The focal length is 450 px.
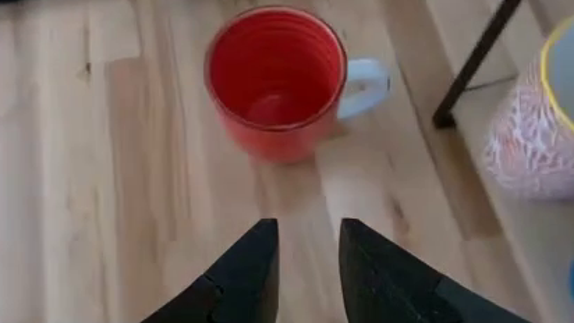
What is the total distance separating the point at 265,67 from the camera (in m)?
0.319

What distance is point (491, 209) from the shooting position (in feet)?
1.141

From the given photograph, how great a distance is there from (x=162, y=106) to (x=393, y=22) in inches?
8.50

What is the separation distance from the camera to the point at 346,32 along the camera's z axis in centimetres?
40.1

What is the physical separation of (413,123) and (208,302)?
1.089ft

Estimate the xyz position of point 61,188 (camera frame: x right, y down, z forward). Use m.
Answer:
(-0.181, 0.022, 0.357)

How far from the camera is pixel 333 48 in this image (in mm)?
277

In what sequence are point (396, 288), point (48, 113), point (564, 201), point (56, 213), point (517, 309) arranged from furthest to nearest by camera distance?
point (48, 113) → point (56, 213) → point (517, 309) → point (564, 201) → point (396, 288)

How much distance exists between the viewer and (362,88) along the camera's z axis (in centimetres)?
31.1

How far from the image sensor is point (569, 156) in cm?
23.7

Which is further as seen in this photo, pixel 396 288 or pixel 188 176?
pixel 188 176

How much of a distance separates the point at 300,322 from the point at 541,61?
0.224 metres

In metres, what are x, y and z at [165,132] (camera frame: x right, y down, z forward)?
(-0.102, -0.024, 0.372)

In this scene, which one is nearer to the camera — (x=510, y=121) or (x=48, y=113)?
(x=510, y=121)

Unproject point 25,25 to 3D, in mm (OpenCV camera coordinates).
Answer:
(-243, -126, 408)

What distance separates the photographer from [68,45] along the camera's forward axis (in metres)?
0.400

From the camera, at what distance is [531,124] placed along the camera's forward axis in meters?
0.248

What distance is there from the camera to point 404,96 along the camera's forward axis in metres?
0.380

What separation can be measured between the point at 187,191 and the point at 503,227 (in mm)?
243

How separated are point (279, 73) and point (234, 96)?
0.036 meters

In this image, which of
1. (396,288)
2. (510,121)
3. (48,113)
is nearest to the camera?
(396,288)

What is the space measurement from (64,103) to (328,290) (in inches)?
10.59

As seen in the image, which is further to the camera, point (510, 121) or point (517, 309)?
point (517, 309)
